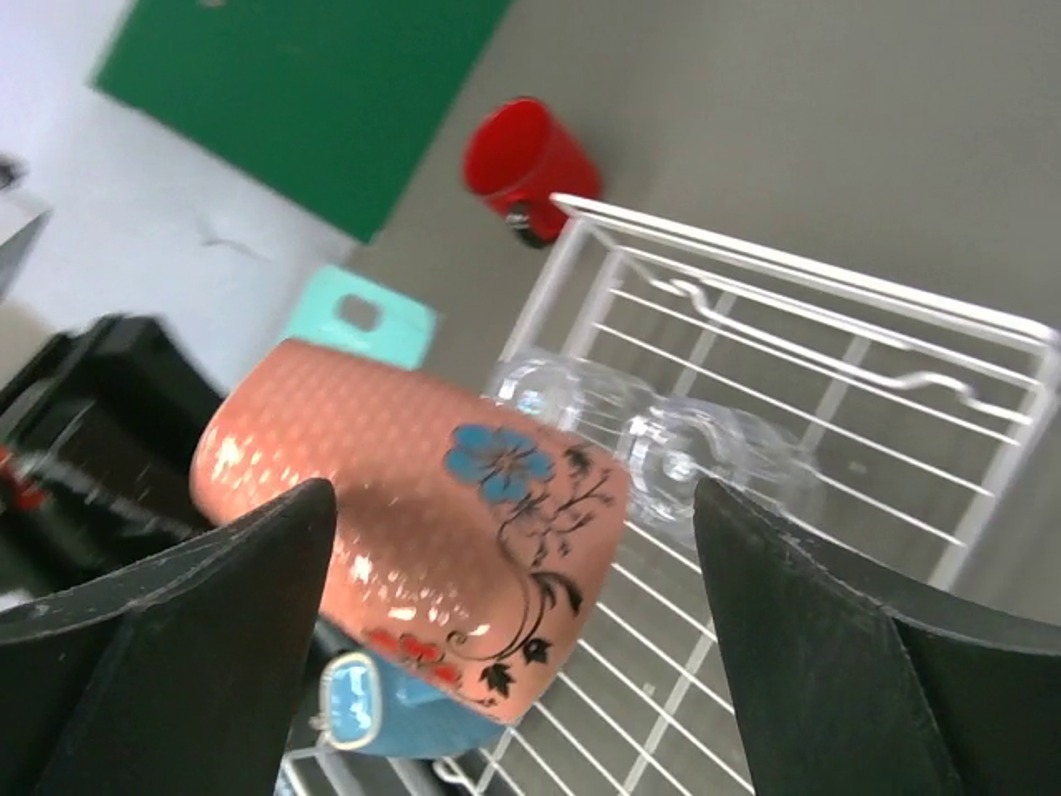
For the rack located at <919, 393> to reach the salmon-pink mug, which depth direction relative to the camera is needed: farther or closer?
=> closer
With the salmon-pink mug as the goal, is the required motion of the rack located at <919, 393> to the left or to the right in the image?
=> left
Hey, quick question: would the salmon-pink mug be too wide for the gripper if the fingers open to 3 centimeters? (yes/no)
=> yes
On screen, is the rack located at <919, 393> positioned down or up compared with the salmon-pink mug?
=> up
